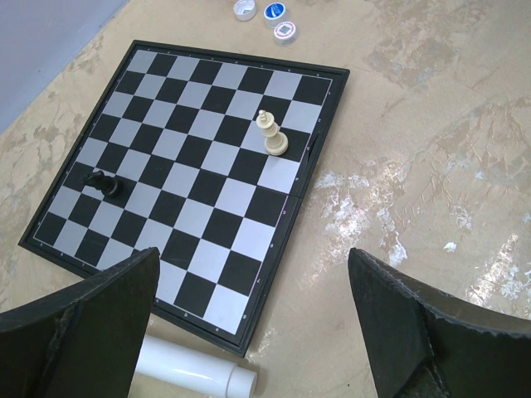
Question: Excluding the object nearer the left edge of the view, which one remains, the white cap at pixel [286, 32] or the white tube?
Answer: the white cap

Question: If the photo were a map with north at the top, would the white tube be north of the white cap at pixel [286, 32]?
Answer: no

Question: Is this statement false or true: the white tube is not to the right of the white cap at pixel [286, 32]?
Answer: true

